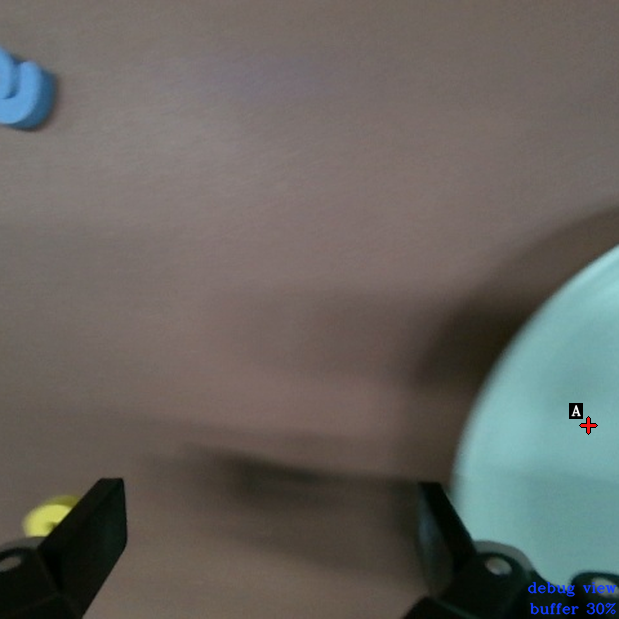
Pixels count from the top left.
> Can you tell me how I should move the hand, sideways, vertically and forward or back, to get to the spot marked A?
Move the gripper 108 millimeters to the right, 20 millimeters up and 8 millimeters forward.
